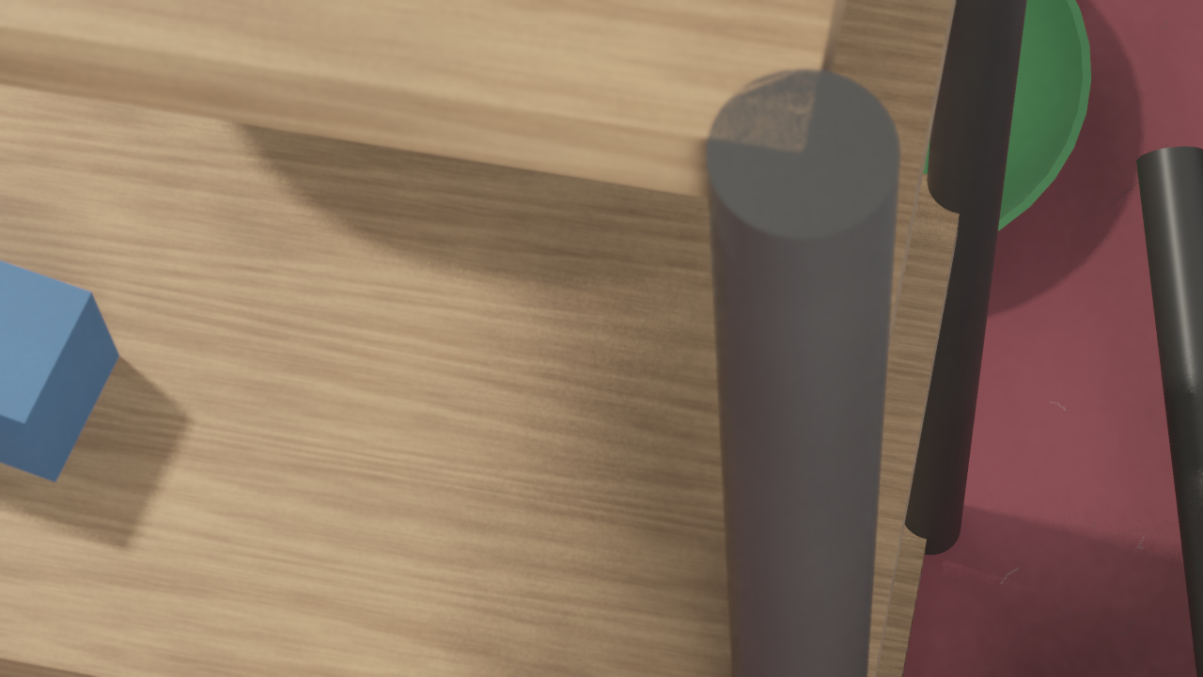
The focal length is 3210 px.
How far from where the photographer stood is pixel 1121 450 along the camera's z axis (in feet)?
3.60

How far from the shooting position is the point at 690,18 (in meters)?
0.35

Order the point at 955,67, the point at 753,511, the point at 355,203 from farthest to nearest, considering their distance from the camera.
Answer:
the point at 955,67 → the point at 355,203 → the point at 753,511

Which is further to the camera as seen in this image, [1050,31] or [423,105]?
[1050,31]

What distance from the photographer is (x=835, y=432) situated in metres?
0.39

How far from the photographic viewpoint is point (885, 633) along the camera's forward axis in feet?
3.48

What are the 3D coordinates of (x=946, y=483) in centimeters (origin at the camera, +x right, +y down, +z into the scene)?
(11.1, 4.7, 103.2)

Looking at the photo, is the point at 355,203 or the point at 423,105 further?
the point at 355,203

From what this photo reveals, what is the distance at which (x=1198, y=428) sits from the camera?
96.1 cm

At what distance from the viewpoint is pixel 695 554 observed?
57.5cm

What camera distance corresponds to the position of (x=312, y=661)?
570 millimetres

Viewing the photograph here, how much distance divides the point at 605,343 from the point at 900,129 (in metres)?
0.07

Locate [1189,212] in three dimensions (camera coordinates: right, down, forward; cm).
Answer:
(17.9, -3.9, 97.9)

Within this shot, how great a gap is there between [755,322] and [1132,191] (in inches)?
31.53

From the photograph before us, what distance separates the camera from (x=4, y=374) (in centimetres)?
56.8

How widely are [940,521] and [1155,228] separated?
0.14 m

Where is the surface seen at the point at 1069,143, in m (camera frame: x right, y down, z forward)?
(0.161, -0.067, 1.104)

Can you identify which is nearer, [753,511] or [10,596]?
[753,511]

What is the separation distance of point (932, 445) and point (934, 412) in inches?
0.98

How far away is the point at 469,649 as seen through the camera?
0.57 meters

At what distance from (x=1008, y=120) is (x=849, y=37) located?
216 mm

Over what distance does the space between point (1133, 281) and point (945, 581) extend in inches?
5.20

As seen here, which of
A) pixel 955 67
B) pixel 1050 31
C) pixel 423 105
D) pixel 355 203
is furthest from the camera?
pixel 1050 31
